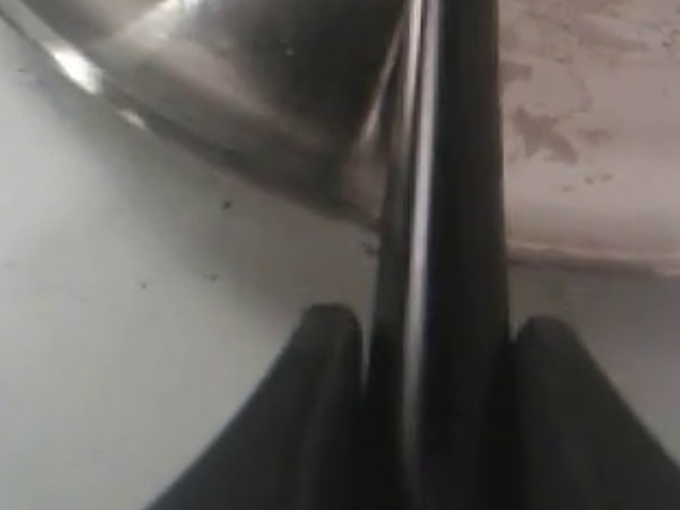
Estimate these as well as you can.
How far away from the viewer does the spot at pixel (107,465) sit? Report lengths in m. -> Estimated at 0.156 m.
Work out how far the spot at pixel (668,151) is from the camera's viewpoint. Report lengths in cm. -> Close to 17.3 cm.
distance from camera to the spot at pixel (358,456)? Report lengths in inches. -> The spot at pixel (358,456) sits about 4.4 in away.
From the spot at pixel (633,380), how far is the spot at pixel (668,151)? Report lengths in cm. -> approx 3.9 cm
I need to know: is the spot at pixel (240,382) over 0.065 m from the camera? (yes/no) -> yes
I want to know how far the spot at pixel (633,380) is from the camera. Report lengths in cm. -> I'd estimate 16.3 cm.
